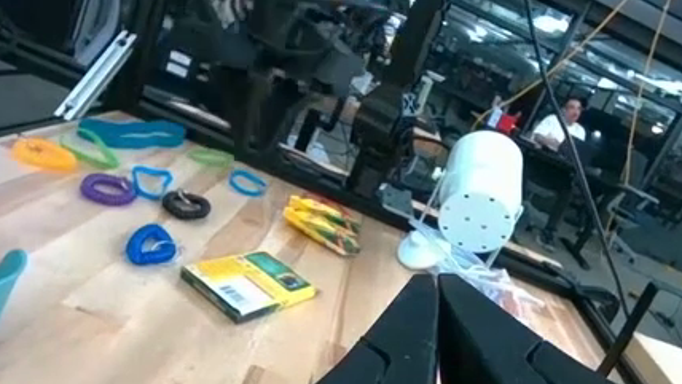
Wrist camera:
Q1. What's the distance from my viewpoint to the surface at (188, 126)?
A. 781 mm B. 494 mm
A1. A

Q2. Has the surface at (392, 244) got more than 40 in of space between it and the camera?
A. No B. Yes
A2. A

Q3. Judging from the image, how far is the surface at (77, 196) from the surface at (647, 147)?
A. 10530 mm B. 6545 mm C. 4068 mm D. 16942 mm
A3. C

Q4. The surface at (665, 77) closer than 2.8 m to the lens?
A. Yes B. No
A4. B

